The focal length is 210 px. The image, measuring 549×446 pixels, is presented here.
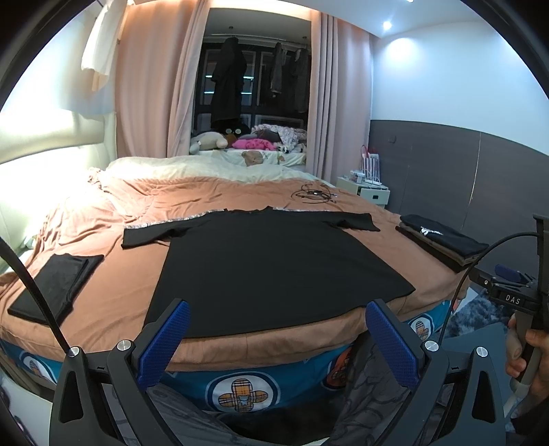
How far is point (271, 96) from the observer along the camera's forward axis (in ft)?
7.130

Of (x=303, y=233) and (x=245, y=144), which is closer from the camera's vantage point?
(x=303, y=233)

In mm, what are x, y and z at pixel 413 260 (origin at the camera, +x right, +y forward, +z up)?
(436, 561, -85)

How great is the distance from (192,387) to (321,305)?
1.048 feet

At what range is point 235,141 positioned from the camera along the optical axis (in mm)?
2011

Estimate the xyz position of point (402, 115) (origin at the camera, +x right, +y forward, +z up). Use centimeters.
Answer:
(117.3, 146.7, 109.8)

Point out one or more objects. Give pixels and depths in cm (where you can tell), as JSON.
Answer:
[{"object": "folded black garment", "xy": [55, 285]}, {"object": "brown bed cover", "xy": [113, 220], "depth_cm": 68.4}, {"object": "black T-shirt", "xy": [275, 261], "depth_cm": 51.4}]

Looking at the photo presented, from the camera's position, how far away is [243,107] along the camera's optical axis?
2.312m

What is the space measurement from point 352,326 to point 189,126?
1806mm

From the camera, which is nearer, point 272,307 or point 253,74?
point 272,307

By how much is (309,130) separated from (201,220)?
60.07 inches

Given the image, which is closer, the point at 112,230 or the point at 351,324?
the point at 351,324

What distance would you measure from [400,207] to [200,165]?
1708 millimetres

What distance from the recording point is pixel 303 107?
1946 mm

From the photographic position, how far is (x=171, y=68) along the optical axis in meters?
1.185

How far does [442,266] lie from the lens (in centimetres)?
53.4

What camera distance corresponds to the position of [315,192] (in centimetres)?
119.8

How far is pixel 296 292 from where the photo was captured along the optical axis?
1.345 feet
